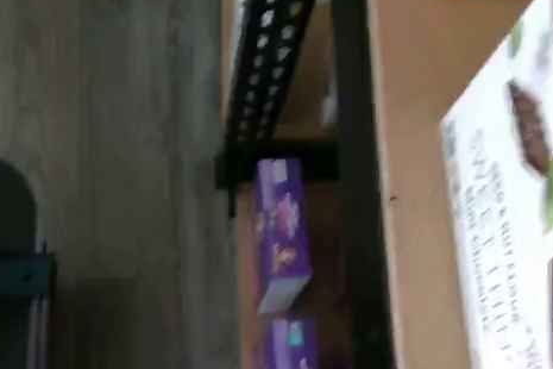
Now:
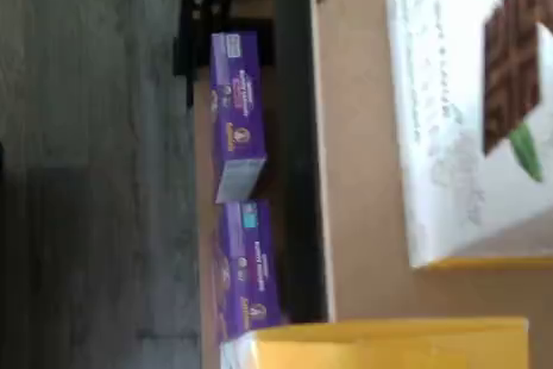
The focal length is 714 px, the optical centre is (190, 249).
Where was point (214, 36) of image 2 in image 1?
[261, 162]
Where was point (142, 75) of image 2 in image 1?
[185, 190]
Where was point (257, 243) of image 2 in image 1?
[304, 360]
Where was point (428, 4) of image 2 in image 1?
[496, 220]
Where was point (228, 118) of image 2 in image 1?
[274, 238]
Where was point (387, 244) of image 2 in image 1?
out of view
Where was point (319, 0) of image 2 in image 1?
[393, 198]
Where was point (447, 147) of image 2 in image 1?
[518, 349]
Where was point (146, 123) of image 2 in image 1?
[190, 235]
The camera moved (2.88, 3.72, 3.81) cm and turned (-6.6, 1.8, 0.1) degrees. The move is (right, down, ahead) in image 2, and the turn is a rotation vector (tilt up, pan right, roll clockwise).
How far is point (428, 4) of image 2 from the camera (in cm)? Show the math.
Match in image 1: (496, 220)
Lens distortion: small
With the camera's turn undone = (496, 220) rotated by (6.6, -1.8, -0.1) degrees = (473, 137)
Shift in y = 137 - 4 = 133 px
Pixels from centre = 137 - 249 = -112 px
Depth = (focal length * move down - pixels from centre * move ahead) / shift = (714 * 3.72 - (-112) * 3.81) / 133 = (2656.08 - (-426.72)) / 133 = 3082.8 / 133 = 23.2 cm
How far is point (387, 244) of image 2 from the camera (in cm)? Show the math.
Match in image 1: out of view, so can't triangulate
Estimated depth ≈ 26.5 cm
